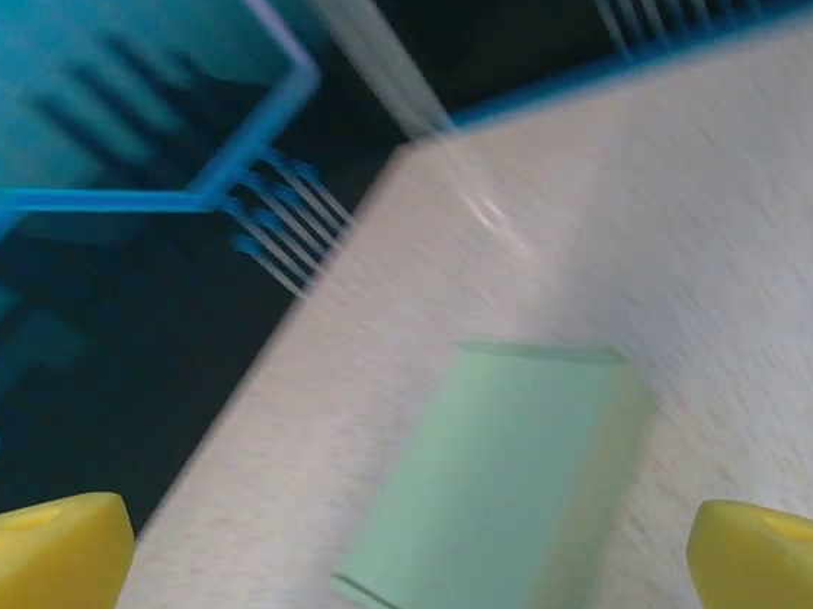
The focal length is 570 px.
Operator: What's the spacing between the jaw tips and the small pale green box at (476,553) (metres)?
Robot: approx. 0.165 meters
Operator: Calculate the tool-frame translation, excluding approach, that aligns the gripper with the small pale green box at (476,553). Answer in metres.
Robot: right: 0.029 meters, down: 0.125 meters
